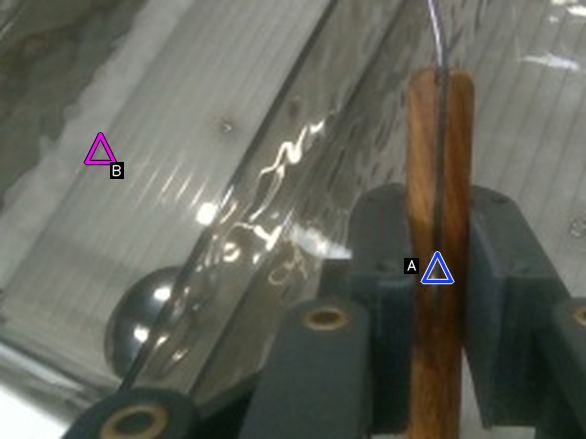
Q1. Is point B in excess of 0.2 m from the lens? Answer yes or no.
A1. yes

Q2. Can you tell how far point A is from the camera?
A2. I'd say 0.089 m.

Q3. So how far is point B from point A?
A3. Roughly 0.266 m.

